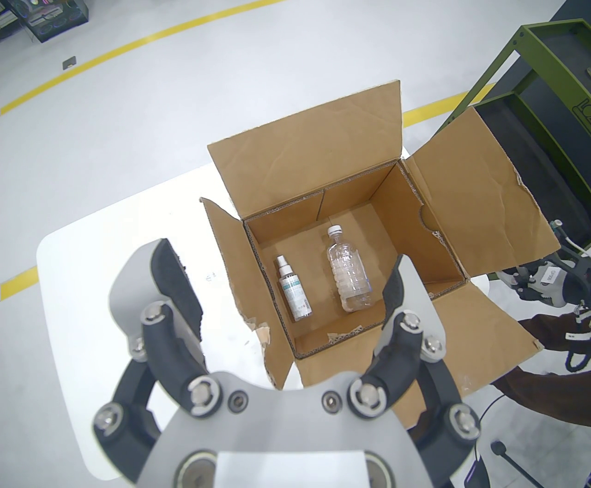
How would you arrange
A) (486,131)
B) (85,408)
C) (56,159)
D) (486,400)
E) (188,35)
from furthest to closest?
1. (188,35)
2. (56,159)
3. (486,400)
4. (85,408)
5. (486,131)

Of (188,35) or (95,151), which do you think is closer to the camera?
(95,151)

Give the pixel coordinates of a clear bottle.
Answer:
[347,277]

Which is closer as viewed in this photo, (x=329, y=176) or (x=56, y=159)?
(x=329, y=176)

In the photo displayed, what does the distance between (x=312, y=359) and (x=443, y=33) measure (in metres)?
2.447

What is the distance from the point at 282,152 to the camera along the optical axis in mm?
333

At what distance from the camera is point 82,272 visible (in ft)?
1.680

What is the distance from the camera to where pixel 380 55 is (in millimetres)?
1446

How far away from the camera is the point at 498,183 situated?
29.0cm

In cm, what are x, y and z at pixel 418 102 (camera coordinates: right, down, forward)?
(83.8, -92.1, 135.5)

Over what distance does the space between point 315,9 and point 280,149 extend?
2.080 m

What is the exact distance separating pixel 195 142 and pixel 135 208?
918 millimetres

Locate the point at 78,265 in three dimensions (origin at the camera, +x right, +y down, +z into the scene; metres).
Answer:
(-0.518, 0.048, 0.516)

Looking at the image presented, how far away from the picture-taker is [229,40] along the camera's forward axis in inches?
58.21

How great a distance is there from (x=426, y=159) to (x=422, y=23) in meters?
2.131

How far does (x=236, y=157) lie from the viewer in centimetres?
32.0

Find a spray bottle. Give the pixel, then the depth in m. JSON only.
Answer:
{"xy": [292, 289], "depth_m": 0.459}

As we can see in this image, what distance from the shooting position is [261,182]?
348mm

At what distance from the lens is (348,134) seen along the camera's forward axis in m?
0.346
